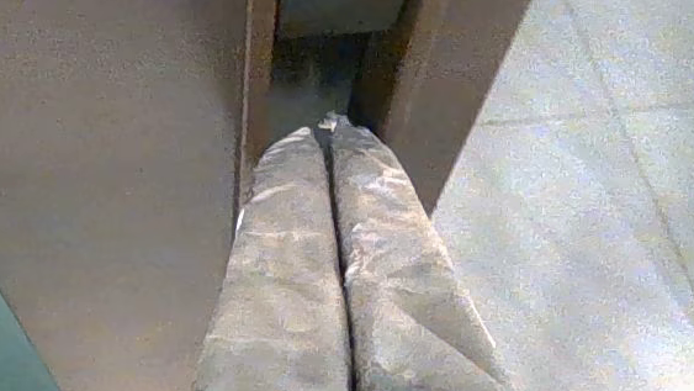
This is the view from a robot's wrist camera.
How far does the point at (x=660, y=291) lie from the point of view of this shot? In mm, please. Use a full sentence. From the lens, the point at (x=660, y=291) is about 1405 millimeters away.
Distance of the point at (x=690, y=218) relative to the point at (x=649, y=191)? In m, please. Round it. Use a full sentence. The distance from the point at (x=649, y=191) to the point at (x=690, y=218) is 0.08 meters.
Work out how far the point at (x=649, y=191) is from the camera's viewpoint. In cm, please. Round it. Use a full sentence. Measured from the camera, the point at (x=649, y=191) is 149 centimeters away.
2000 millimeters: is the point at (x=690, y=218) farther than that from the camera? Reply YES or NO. NO
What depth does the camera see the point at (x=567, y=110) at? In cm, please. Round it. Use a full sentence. Along the camera's viewing axis, the point at (x=567, y=110) is 155 centimeters out.
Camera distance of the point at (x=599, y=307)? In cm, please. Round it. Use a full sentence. The distance between the lens and the point at (x=599, y=307) is 138 centimeters.
